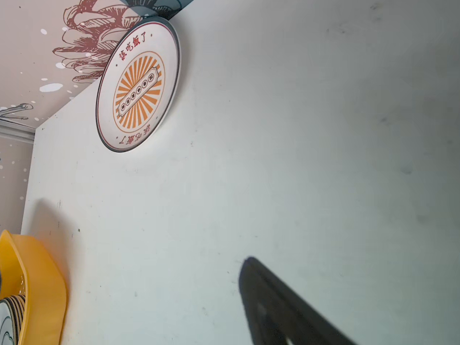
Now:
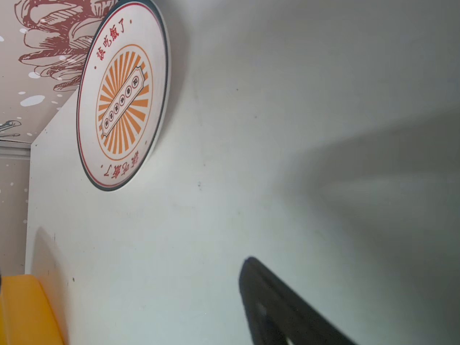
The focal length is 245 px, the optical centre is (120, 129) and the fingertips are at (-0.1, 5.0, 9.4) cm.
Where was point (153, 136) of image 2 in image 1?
[164, 111]
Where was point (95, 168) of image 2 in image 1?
[110, 138]
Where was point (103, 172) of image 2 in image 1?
[118, 141]
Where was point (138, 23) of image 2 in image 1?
[156, 36]
